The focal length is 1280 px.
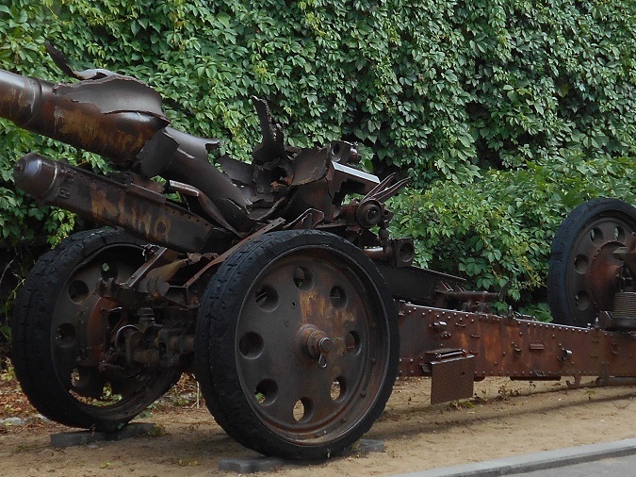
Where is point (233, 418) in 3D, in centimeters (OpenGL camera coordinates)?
(-40, -84, -604)

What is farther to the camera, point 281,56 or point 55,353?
point 281,56

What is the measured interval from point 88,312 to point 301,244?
1.40m

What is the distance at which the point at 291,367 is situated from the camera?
20.9ft

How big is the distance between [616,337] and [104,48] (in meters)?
4.81

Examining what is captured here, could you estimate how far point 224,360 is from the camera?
235 inches

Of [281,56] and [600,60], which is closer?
[281,56]

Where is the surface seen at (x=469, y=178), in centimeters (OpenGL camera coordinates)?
(144, 57, -1212)

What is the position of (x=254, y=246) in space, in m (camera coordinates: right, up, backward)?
(-0.30, -0.04, -6.17)

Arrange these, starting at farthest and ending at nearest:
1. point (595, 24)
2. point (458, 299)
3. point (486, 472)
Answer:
point (595, 24) → point (458, 299) → point (486, 472)

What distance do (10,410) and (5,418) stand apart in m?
0.32

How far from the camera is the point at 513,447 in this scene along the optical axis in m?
6.97

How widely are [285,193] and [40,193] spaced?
4.63 ft

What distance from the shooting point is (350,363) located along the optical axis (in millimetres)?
6652

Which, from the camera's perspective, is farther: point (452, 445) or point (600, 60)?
point (600, 60)

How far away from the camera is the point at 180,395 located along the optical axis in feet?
29.7

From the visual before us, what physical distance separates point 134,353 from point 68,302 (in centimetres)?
59

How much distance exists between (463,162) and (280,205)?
5.48 metres

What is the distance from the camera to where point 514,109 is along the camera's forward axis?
12.7m

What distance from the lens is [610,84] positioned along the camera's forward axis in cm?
1351

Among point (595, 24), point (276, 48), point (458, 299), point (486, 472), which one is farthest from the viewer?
point (595, 24)

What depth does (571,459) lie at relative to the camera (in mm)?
6494

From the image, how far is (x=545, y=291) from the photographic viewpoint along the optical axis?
11496mm
